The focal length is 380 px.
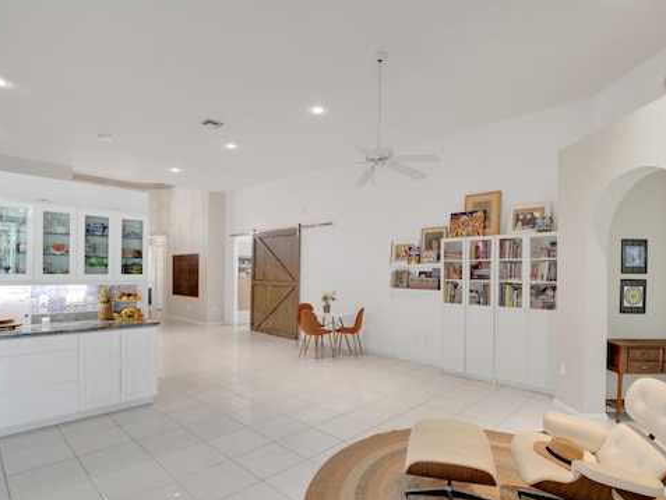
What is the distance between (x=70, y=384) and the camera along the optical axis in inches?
145

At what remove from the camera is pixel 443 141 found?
233 inches

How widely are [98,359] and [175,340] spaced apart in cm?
429

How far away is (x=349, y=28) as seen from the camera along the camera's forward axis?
127 inches

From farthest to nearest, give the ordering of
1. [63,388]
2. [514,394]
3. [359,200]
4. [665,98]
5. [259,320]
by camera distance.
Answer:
1. [259,320]
2. [359,200]
3. [514,394]
4. [63,388]
5. [665,98]

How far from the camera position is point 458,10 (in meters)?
2.98

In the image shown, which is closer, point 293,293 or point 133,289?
point 133,289

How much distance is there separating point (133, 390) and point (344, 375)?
270cm

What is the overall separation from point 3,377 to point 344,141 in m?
4.97

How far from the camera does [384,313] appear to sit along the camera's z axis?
657 cm

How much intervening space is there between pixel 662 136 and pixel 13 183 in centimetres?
599

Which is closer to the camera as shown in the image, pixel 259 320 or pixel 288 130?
pixel 288 130

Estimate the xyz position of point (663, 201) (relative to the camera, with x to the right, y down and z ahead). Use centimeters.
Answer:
(361, -52, 401)

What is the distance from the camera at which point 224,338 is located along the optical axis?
26.8 feet

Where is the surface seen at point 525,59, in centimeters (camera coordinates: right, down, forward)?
(187, -184, 367)

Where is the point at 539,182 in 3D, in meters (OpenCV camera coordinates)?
(2.71, -0.88, 4.87)

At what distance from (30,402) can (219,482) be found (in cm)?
216

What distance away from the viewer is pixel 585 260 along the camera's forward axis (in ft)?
12.3

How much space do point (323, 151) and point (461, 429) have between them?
5066 millimetres

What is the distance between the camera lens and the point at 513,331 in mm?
4734

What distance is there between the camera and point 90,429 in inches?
140

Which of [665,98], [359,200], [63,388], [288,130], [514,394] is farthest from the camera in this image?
[359,200]

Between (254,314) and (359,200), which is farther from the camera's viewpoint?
(254,314)
